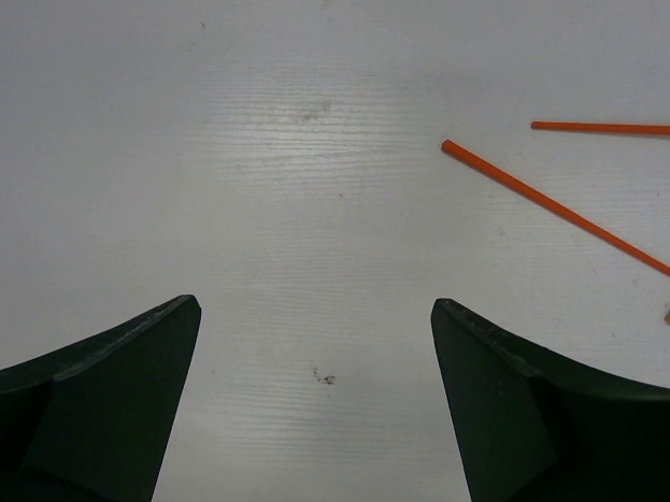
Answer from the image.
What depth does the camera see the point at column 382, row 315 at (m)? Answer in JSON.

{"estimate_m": 0.29}

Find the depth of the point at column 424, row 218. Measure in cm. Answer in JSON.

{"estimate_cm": 29}

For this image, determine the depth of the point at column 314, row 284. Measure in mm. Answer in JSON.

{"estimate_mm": 294}

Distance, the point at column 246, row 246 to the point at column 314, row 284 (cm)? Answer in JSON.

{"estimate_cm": 5}

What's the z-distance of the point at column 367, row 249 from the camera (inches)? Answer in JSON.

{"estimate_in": 11}

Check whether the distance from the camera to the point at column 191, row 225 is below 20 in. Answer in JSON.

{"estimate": true}

